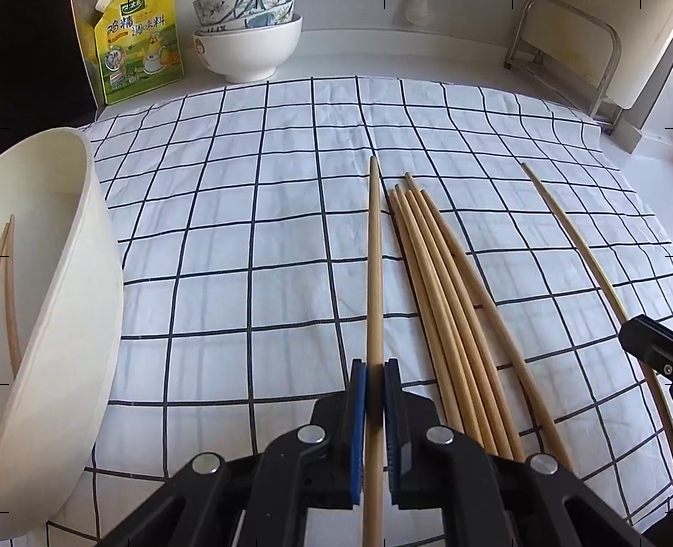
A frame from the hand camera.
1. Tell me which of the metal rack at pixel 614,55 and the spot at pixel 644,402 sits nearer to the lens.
the spot at pixel 644,402
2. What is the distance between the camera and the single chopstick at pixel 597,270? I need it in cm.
17.6 cm
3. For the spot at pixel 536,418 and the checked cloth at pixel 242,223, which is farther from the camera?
the checked cloth at pixel 242,223
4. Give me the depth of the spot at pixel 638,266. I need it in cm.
20.4 cm
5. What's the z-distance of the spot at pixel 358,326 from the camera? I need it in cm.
17.4 cm
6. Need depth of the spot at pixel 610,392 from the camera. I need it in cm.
14.6 cm
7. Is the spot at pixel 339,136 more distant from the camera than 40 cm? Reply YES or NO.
NO
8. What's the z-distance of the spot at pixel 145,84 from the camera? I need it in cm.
36.4 cm
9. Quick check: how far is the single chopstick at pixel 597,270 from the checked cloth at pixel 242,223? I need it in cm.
24.1 cm
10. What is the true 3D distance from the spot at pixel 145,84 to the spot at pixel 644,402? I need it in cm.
63.1 cm
